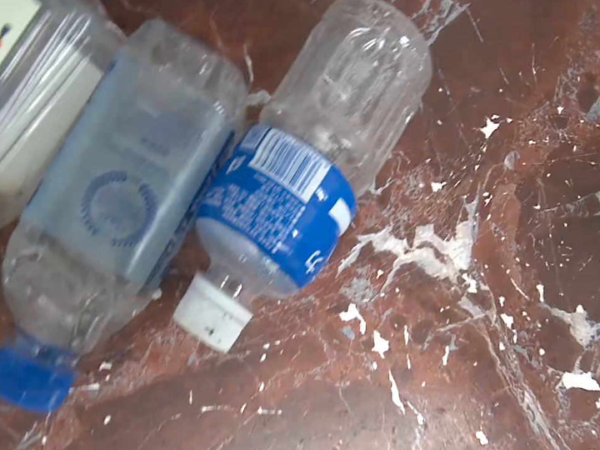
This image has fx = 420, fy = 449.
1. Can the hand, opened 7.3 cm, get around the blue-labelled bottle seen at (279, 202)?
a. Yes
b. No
a.
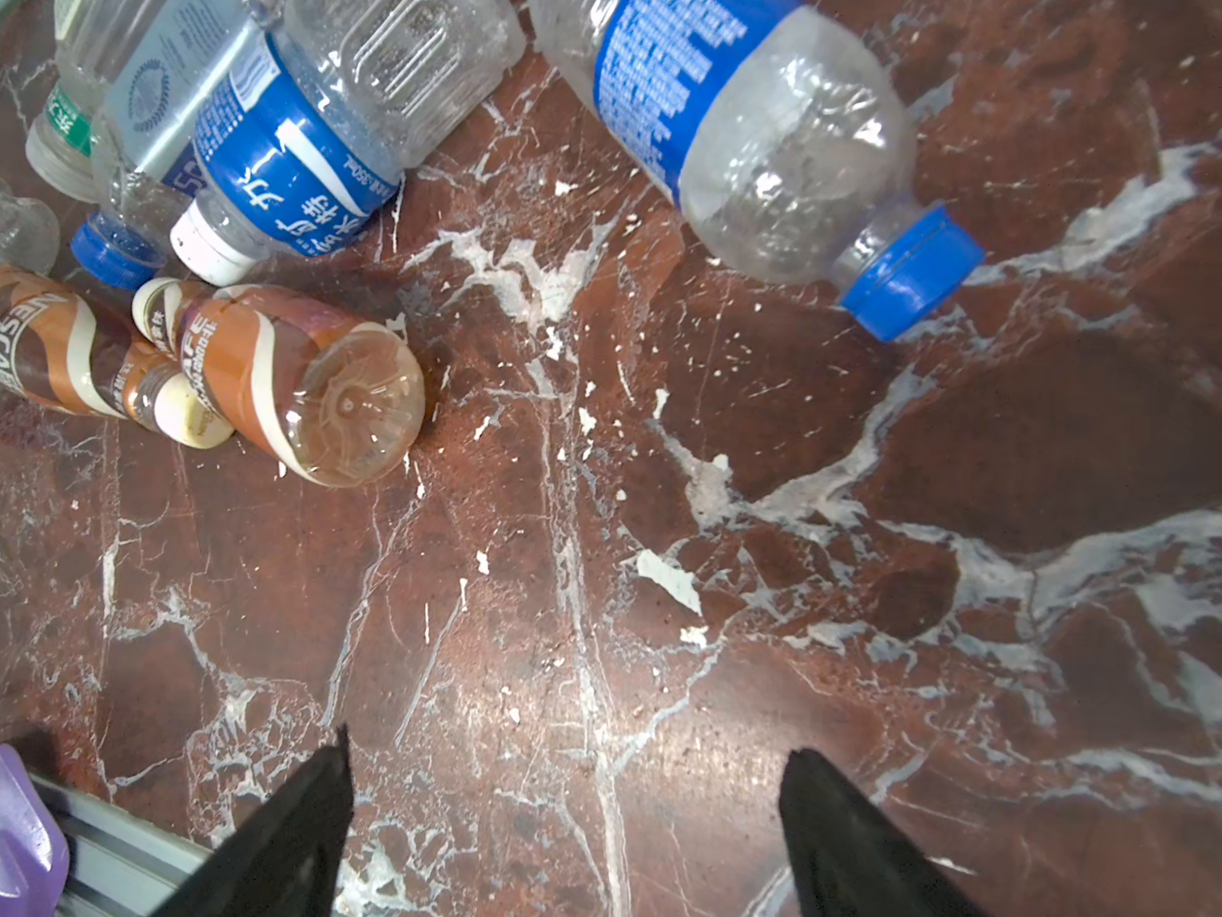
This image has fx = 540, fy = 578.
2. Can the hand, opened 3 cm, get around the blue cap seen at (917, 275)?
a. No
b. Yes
b.
